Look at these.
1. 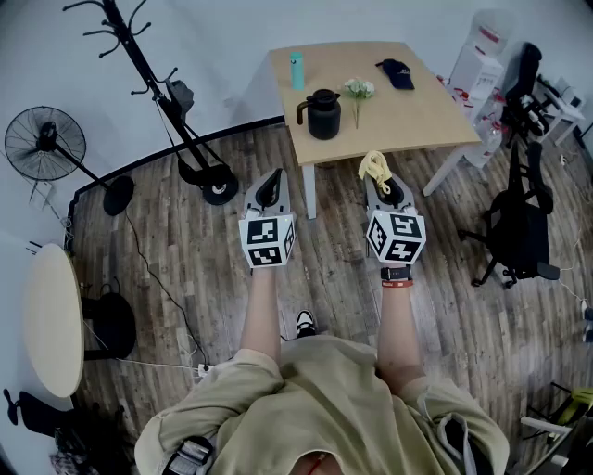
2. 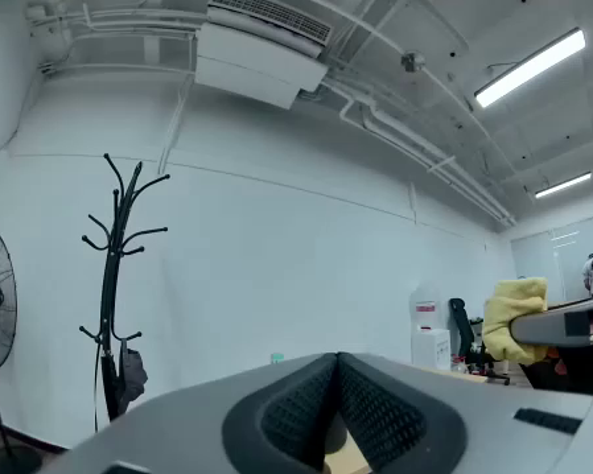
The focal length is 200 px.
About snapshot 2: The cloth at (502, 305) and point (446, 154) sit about 2.99m from each other.
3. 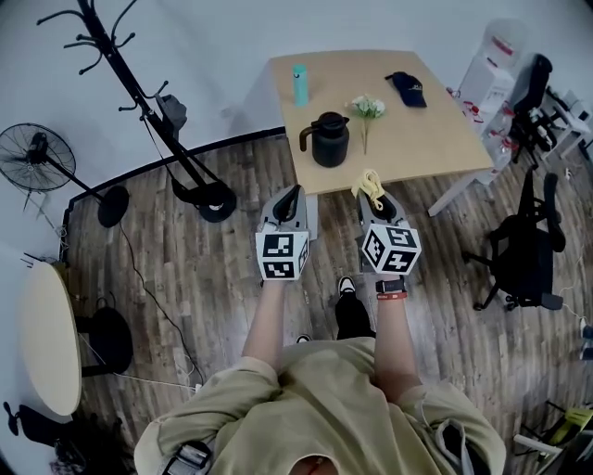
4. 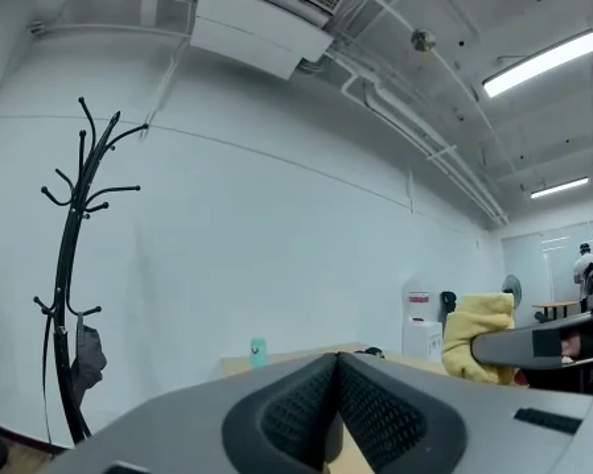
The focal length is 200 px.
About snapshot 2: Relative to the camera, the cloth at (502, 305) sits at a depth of 0.11m.
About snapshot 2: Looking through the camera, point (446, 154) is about 2.15m away.
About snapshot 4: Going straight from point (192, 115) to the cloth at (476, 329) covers 1.91m.
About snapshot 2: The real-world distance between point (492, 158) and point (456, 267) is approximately 3.10m.
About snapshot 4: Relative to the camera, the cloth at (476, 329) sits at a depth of 0.11m.
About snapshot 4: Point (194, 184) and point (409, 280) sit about 2.23m from each other.
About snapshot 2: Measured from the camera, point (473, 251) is 3.07m away.
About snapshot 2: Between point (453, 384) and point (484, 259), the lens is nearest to point (453, 384).
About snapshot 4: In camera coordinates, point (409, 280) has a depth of 1.97m.
